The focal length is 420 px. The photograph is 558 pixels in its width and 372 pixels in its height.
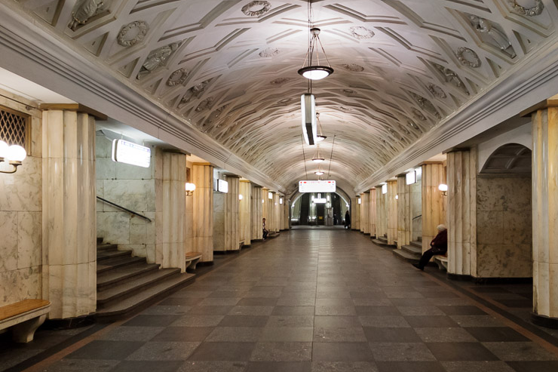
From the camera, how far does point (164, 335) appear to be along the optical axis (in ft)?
19.0

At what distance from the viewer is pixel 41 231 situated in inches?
249

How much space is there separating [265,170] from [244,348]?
18953 mm

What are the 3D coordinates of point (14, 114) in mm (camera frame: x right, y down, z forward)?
(-3539, -961, 6019)

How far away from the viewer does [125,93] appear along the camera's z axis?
23.4 ft

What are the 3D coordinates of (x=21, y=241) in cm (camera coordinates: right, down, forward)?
(-349, 77, 606)

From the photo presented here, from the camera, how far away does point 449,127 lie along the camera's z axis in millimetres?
9674

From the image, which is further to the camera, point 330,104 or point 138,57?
point 330,104

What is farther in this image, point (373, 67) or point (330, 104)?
point (330, 104)

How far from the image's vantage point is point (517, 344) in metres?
4.98

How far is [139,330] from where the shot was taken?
6.10 m

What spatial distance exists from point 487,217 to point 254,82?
6.56 m

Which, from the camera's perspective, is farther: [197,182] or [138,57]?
[197,182]

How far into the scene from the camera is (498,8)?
5.45 meters

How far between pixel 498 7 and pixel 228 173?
12267mm

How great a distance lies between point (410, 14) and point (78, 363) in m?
6.70

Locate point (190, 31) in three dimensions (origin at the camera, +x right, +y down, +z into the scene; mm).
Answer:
(-1418, -2511, 7037)

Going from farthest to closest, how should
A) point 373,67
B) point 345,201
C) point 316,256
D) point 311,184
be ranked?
1. point 345,201
2. point 311,184
3. point 316,256
4. point 373,67

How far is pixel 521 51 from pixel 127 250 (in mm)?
8905

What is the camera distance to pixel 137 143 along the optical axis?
30.6 ft

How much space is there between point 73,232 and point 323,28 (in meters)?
5.58

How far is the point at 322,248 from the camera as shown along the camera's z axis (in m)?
18.6

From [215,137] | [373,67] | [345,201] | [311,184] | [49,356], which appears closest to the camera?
[49,356]
